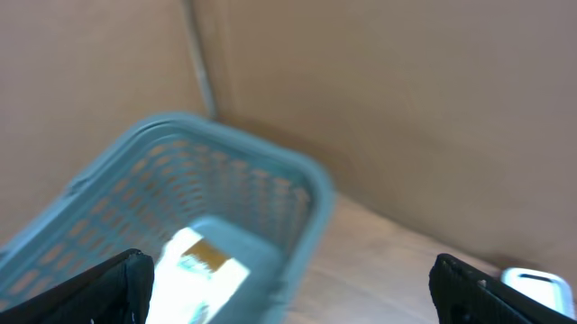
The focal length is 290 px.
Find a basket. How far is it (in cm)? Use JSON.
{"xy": [187, 174], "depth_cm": 49.8}
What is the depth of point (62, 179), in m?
0.512
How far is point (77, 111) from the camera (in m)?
0.488
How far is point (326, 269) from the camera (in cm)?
57.5
